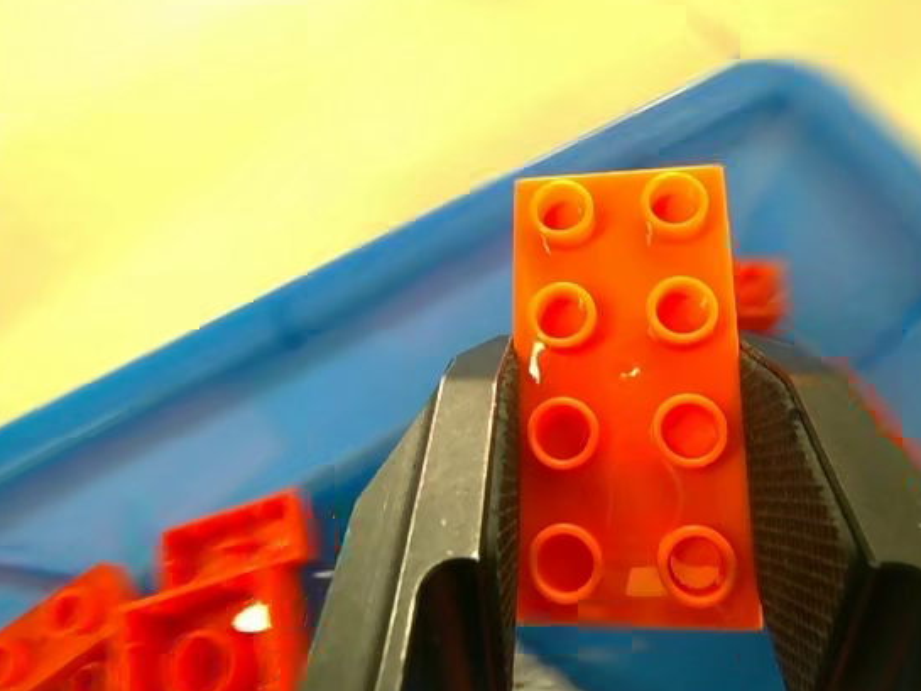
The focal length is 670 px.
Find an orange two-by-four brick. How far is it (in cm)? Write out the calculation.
Location: (627, 404)
Edge pixels: (608, 172), (640, 625)
Apparent size = sqrt((640 - 608)**2 + (625 - 172)**2) = 454 px
Physical size ~ 6.0 cm
Distance = focal length * physical size / apparent size = 670 * 6.0 / 454 = 8.9 cm
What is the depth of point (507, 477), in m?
0.070
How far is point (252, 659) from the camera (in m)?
0.127
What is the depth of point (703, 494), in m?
0.081
